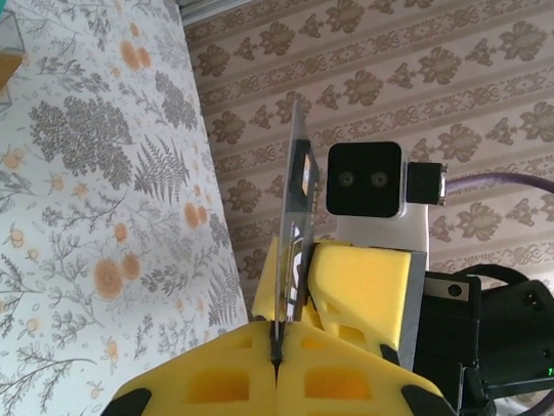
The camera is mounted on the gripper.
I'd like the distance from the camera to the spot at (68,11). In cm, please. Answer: 41.8 cm.
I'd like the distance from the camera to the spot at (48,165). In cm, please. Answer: 34.8 cm.
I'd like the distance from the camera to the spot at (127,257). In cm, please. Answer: 42.9 cm.
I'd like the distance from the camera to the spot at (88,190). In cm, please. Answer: 39.2 cm.
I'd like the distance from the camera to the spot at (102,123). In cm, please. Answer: 43.6 cm.
